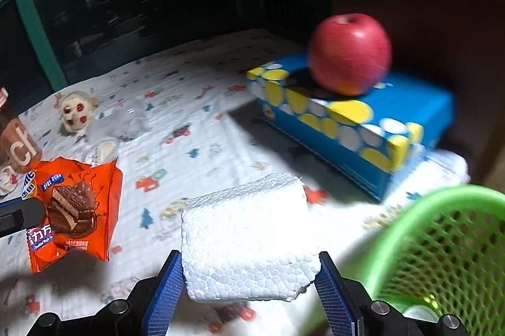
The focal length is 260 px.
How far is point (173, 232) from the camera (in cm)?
27.1
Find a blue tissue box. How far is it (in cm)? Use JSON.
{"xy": [374, 137], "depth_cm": 19.7}
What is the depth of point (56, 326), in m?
0.057
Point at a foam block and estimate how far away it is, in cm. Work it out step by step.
Location: (248, 238)
Edges: (182, 263), (313, 228)
Span in the image = sqrt((313 - 182)**2 + (263 - 228)**2) = 136 px
Actual span ~ 5.9 cm
Depth = focal length * actual span / span in the image = 260 * 5.9 / 136 = 11.3 cm
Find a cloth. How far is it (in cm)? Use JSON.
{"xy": [208, 141], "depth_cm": 36.5}
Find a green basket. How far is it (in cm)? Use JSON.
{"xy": [468, 253], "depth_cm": 21.1}
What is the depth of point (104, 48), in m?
0.567
